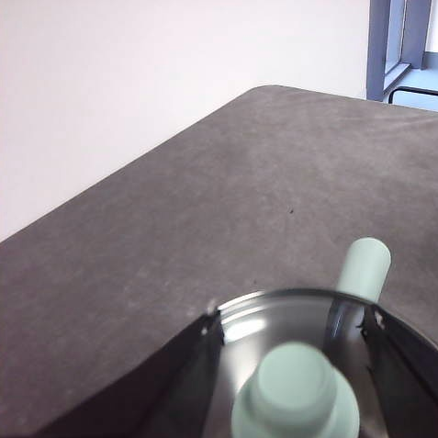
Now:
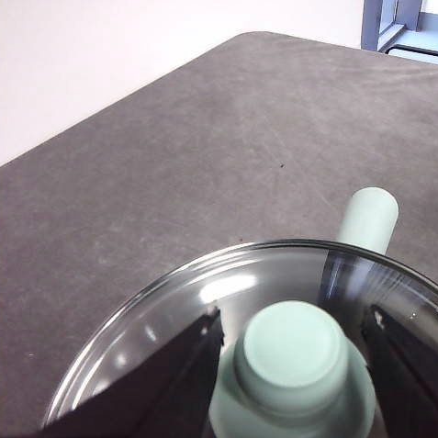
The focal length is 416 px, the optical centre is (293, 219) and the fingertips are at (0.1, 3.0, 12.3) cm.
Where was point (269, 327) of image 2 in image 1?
[279, 365]
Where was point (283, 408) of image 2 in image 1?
[289, 426]
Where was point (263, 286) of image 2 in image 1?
[274, 329]
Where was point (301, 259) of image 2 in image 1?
[307, 304]
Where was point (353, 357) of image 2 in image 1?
[343, 388]
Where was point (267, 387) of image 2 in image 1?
[275, 409]
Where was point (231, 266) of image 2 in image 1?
[247, 312]
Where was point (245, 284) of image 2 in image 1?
[259, 327]
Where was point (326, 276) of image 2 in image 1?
[331, 319]
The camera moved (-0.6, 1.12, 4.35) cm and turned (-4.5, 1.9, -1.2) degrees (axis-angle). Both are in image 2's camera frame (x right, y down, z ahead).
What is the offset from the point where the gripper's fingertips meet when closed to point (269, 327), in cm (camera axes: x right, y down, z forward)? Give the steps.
In image 1: (279, 365)
Lens distortion: small
Without the rotation = (279, 365) rotated by (4.5, -1.9, 1.2) degrees = (263, 329)
Shift in x = 263 - 269 = -6 px, too small to triangulate
Depth ≈ 11.4 cm
Right of the camera = (x - centre x) × depth / focal length = (269 - 293) × 11.4 / 416 = -0.7 cm
Down from the camera = (y - centre y) × depth / focal length = (327 - 219) × 11.4 / 416 = 3.0 cm
From the fingertips = (right, down, depth) - fingertips = (-0.7, 3.0, 11.4) - (0.1, 3.0, 12.3) = (-0.8, 0.0, -0.9) cm
If I closed now, would that point be between the fingertips? yes
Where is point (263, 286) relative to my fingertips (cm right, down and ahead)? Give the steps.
In image 1: (274, 329)
Lens distortion: small
Without the rotation = (274, 329) rotated by (4.5, -1.9, 1.2) degrees = (259, 294)
Shift in y = 294 - 286 = 8 px, too small to triangulate
Depth ≈ 19.1 cm
Right of the camera = (x - centre x) × depth / focal length = (263 - 293) × 19.1 / 416 = -1.4 cm
Down from the camera = (y - centre y) × depth / focal length = (286 - 219) × 19.1 / 416 = 3.1 cm
From the fingertips = (right, down, depth) - fingertips = (-1.4, 3.1, 19.1) - (0.1, 3.0, 12.3) = (-1.5, 0.1, 6.8) cm
If I closed now, would that point be between the fingertips? no
